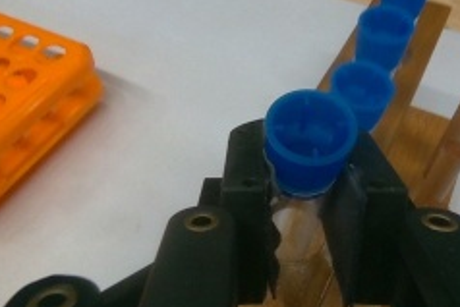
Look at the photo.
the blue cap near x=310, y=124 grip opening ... 1.6 centimeters
